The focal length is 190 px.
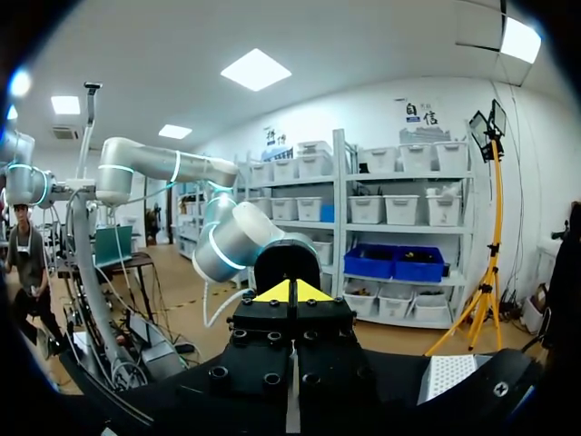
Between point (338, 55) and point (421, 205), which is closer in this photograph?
point (421, 205)

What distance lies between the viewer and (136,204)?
13.297 ft

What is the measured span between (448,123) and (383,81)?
0.923m

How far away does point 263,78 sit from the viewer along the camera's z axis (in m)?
1.834

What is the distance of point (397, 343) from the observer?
1.127 meters

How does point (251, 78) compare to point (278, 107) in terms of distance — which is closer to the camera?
point (251, 78)

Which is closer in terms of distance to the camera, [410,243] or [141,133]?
[410,243]

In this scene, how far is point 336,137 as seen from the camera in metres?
1.582

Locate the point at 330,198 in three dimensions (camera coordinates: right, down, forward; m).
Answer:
(0.411, -0.154, 2.132)

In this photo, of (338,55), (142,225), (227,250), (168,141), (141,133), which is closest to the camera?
(227,250)

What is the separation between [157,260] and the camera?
10.618ft

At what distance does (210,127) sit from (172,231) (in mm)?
3406

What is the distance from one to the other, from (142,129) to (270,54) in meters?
3.122

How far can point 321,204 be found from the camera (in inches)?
70.42

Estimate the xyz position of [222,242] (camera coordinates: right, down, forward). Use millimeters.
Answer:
(-128, 53, 323)

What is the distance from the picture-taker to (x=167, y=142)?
3.684 metres

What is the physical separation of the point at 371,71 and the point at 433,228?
1.786 meters

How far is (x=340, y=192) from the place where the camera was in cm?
159.1

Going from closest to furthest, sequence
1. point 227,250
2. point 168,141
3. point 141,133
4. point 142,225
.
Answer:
1. point 227,250
2. point 141,133
3. point 168,141
4. point 142,225

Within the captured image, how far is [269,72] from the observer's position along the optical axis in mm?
1714

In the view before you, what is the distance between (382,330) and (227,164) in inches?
69.72

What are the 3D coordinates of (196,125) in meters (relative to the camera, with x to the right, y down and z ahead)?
(-1.905, -1.681, 3.116)

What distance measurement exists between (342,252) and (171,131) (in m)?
3.750
